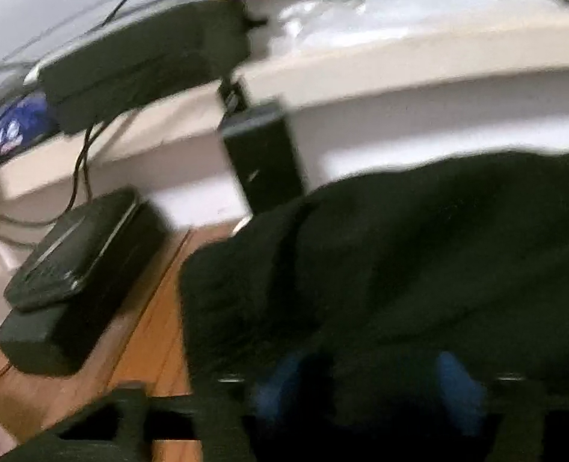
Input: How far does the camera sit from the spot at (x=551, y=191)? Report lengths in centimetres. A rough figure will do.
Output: 19cm
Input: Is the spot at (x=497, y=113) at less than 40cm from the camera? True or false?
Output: true
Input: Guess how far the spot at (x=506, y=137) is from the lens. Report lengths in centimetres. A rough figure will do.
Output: 29cm
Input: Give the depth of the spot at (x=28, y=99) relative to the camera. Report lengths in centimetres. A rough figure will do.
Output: 35cm
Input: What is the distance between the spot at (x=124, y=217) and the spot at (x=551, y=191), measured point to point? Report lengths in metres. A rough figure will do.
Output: 0.27m
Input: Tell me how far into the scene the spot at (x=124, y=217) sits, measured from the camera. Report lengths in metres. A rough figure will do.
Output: 0.30m
